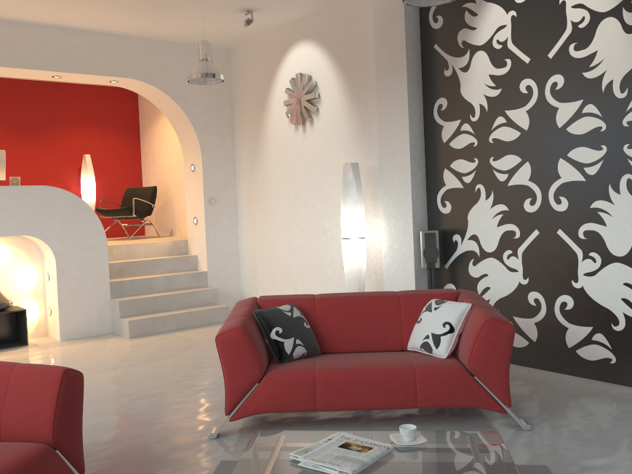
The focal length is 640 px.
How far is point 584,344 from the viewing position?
4901 mm

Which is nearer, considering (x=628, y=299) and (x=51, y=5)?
(x=628, y=299)

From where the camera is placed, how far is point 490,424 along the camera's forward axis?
158 inches

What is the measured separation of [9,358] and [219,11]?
417 centimetres

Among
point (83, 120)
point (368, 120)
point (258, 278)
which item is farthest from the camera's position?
point (83, 120)

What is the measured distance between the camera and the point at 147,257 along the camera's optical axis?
8306 millimetres

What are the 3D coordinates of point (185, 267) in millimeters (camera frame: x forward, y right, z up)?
(8375, -1699, -403)

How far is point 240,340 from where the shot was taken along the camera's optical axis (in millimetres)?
3858

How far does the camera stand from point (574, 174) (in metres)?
4.87

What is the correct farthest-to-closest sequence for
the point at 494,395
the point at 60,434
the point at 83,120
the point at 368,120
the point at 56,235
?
1. the point at 83,120
2. the point at 56,235
3. the point at 368,120
4. the point at 494,395
5. the point at 60,434

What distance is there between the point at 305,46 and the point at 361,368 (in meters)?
4.48

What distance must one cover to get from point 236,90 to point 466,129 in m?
3.78

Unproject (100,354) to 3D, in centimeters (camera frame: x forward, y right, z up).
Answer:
(637, -214, -117)

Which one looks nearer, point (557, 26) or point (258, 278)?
point (557, 26)

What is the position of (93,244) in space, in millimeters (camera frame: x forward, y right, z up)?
(7355, -2562, -88)

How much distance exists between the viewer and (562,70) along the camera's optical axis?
4.88 metres

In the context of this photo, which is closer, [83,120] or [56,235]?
[56,235]

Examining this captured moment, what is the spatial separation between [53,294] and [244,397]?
4.21m

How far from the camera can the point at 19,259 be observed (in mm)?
7269

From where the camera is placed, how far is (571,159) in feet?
16.0

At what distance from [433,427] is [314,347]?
2.99 feet

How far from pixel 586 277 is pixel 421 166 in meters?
1.79

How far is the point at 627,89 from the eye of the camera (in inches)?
178
